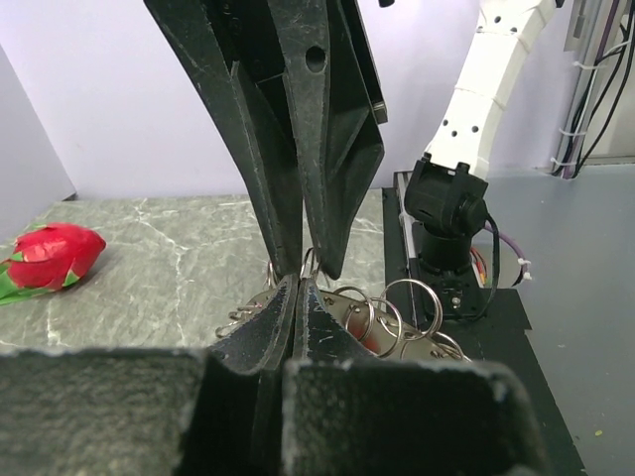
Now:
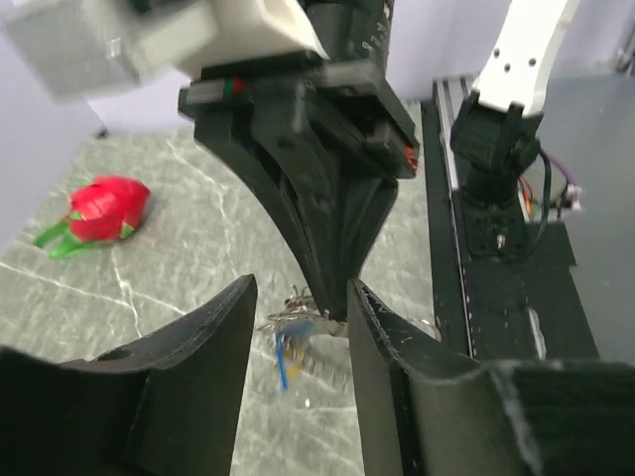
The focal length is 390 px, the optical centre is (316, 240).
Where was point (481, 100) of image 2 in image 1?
[433, 162]
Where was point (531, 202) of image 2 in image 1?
[485, 275]
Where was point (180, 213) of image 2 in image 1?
[133, 269]
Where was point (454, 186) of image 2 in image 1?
[412, 257]
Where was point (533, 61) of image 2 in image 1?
[475, 129]
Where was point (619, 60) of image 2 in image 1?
[553, 167]
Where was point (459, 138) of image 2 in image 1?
[413, 196]
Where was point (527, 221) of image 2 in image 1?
[481, 287]
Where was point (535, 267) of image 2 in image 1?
[491, 329]
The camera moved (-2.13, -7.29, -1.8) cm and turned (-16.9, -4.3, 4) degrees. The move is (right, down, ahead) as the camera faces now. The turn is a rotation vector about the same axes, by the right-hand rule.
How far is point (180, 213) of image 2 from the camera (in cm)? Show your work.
In image 1: (133, 269)
Lens distortion: small
With the camera's turn undone = (133, 269) rotated by (16.9, 4.3, -4) degrees = (163, 165)
Disparity in y = 165 - 213 = -48 px
Pixels from centre = 165 - 240 = -75 px
Depth = (focal length * move down - pixels from centre * move ahead) / disparity = (390 * (-7.29) - (-75) * (-1.8)) / (-48) = (-2843.1 - 135) / (-48) = -2978.1 / (-48) = 62.0 cm
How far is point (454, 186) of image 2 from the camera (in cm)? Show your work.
In image 1: (412, 257)
Lens distortion: small
With the camera's turn undone = (412, 257) rotated by (16.9, 4.3, -4) degrees = (445, 131)
Disparity in y = 131 - 186 = -55 px
Pixels from centre = 131 - 240 = -109 px
Depth = (focal length * move down - pixels from centre * move ahead) / disparity = (390 * (-7.29) - (-109) * (-1.8)) / (-55) = (-2843.1 - 196.2) / (-55) = -3039.3 / (-55) = 55.3 cm
